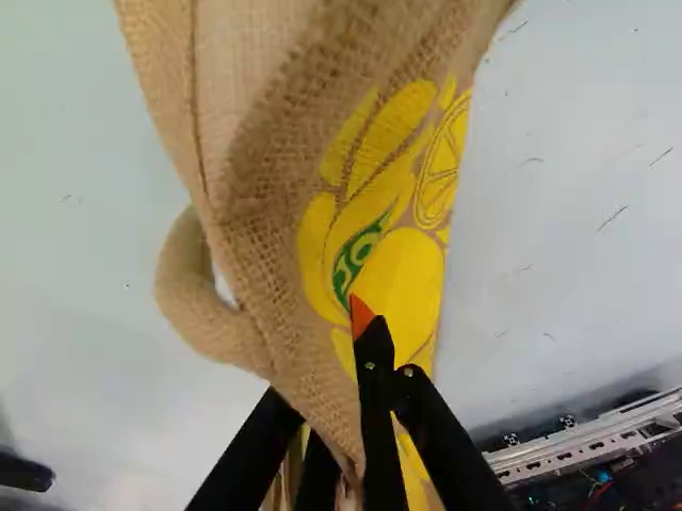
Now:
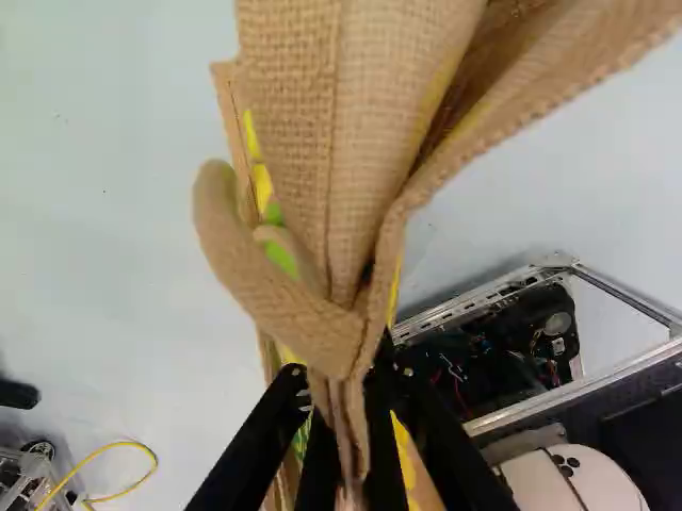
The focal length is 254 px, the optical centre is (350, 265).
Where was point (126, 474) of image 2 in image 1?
out of view
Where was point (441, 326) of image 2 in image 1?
[557, 470]
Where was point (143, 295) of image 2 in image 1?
[171, 394]
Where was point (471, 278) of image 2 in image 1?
[588, 393]
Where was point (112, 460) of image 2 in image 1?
out of view
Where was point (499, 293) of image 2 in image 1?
[638, 431]
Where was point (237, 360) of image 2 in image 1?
hidden
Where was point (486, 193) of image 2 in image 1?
[631, 298]
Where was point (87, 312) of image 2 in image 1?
[106, 406]
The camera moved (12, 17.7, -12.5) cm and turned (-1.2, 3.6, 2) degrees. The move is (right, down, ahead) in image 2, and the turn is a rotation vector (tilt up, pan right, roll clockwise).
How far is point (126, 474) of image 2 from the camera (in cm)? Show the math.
In image 1: out of view, so can't triangulate
Depth by eye ≈ 85.9 cm
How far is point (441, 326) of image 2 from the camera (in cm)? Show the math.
In image 1: (557, 470)
Lens distortion: too large to triangulate
Depth by eye ≈ 54.2 cm
